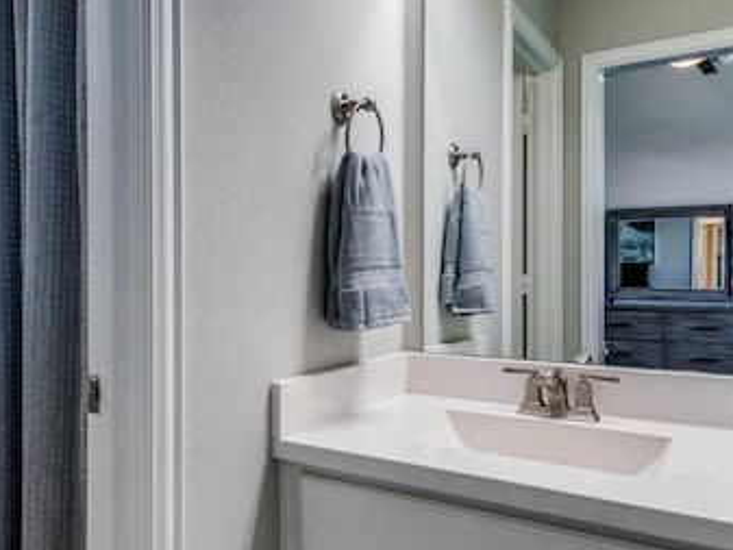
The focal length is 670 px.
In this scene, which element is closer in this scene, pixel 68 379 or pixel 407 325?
pixel 68 379

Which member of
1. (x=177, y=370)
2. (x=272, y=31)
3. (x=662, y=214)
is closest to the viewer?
(x=177, y=370)

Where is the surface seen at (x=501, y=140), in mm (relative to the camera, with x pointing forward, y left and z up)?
(1645, -320, 324)

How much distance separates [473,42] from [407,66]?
167mm

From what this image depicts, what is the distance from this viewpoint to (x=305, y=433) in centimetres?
122

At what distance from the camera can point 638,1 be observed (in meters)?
1.48

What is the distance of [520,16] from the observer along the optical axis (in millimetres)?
1609

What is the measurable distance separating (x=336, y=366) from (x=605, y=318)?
60 cm

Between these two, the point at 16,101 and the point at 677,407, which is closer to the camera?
the point at 16,101

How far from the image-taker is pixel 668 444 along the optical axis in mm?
1232

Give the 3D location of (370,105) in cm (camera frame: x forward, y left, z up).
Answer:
(144, -1, 36)

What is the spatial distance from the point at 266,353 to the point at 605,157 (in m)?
0.88

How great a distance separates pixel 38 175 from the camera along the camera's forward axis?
1.06 meters

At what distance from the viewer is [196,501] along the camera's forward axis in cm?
105

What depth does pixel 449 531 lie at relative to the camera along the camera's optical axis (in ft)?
3.38

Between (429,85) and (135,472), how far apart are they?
45.5 inches

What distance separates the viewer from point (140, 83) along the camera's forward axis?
98 cm

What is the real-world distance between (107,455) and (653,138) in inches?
48.9

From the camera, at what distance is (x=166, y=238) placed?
3.25ft

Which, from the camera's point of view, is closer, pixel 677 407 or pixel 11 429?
pixel 11 429

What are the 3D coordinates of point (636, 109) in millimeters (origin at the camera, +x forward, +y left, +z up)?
(1479, -572, 352)

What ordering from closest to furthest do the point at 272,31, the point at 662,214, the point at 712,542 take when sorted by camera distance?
the point at 712,542
the point at 272,31
the point at 662,214

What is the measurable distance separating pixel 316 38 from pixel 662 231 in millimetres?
825
